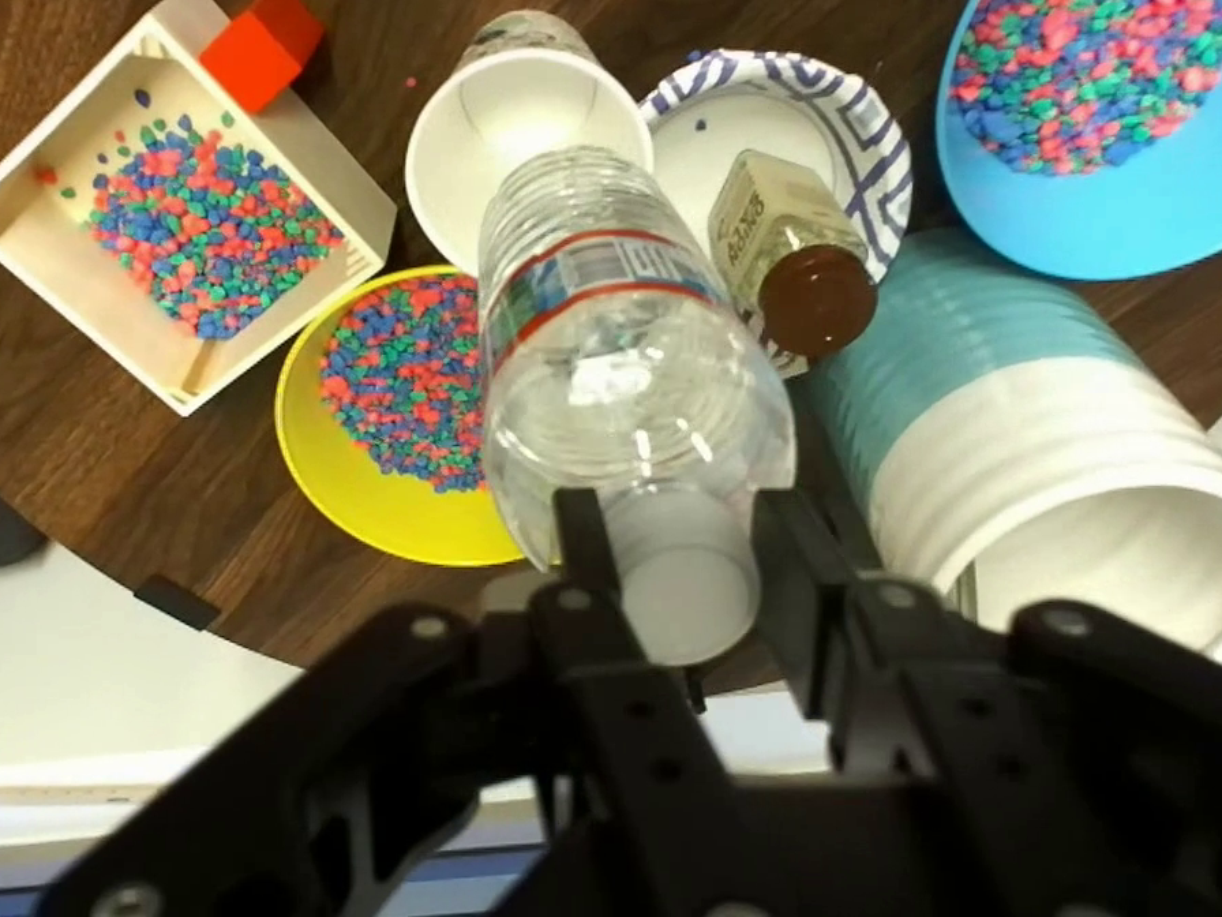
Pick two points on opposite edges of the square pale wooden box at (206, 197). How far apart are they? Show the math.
Real size ≈ 14.4 cm
Endpoints: (77, 328), (302, 101)
Apparent size = √((302 − 77)² + (328 − 101)²) = 320 px
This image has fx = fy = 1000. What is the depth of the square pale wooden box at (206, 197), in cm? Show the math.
Depth = focal length × real size ÷ apparent size = 1000 × 14.4 ÷ 320 = 45.0 cm
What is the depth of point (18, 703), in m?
1.129
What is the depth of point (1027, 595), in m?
0.470
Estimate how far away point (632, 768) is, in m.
0.088
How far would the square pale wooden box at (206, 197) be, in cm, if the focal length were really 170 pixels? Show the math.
Depth = focal length × real size ÷ apparent size = 170 × 14.4 ÷ 320 = 7.7 cm
